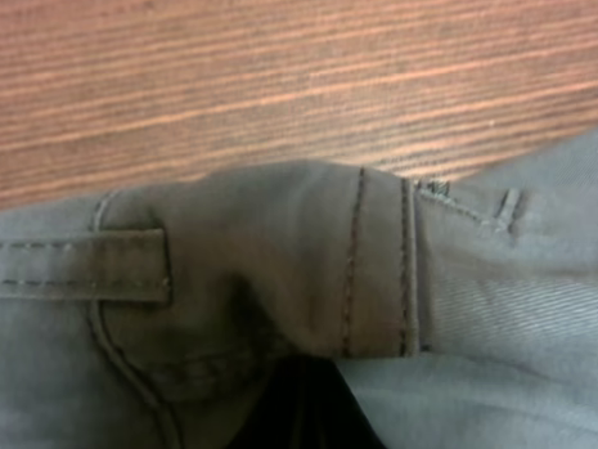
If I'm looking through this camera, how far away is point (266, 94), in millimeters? 130
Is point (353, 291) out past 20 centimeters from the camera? Nope
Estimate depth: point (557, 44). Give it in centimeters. 13.3
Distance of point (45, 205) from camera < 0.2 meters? Yep
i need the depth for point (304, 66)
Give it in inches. 5.2
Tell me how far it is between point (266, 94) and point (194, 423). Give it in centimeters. 9.6
